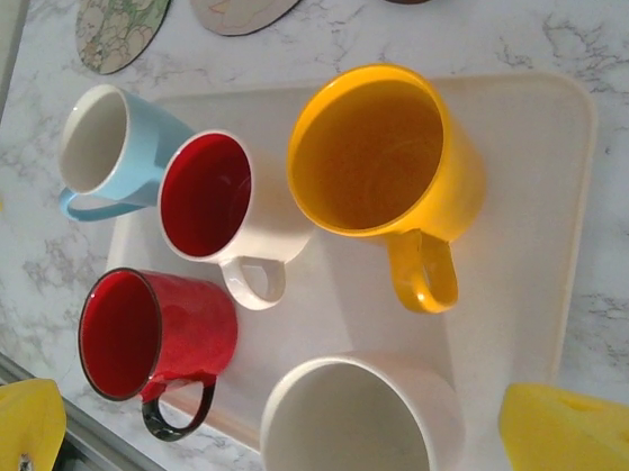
To help someone find the light blue cup @ [102, 125], should I tell them to look right of the white cup @ [230, 213] in the image?
no
When the light blue cup @ [102, 125] is dragged toward the photo's centre, which side of it leads, left or right?
right
Would a small leftward shift of the gripper, as seen by the wrist camera, take it toward or away from the white cup @ [230, 213]?
toward
